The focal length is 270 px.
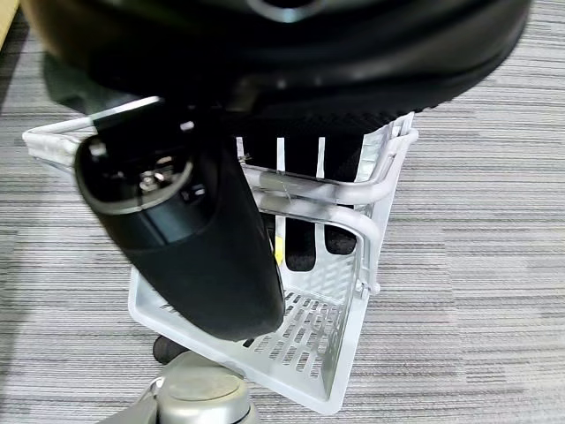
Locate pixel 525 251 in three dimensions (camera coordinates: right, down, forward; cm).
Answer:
(57.1, 7.4, 62.8)

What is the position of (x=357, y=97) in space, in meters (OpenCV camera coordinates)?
(0.014, -0.022, 0.049)

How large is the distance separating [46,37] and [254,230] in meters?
0.05

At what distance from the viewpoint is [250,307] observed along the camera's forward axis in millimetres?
81

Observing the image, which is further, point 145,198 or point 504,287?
point 504,287

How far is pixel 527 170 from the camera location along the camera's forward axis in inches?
27.11

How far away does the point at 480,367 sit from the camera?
0.56m

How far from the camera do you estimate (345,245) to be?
0.13m

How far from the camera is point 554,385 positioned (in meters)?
0.55

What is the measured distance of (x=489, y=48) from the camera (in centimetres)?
4.7

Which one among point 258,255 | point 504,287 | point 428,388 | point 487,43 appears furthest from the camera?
point 504,287

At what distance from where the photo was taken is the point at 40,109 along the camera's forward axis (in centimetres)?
69.5

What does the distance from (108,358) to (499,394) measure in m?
0.81

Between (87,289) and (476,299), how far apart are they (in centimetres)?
85.5

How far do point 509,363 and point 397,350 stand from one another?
0.24 metres

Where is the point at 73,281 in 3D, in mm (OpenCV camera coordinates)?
(-458, 135, 589)

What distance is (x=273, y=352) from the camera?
0.941 feet

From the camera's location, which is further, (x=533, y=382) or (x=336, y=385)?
(x=533, y=382)

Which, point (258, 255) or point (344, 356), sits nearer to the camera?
point (258, 255)

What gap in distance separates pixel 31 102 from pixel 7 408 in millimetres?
719

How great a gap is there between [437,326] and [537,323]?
0.23 metres

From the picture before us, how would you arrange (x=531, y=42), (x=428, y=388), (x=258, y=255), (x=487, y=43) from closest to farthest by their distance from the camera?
(x=487, y=43)
(x=258, y=255)
(x=428, y=388)
(x=531, y=42)

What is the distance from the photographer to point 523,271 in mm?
614
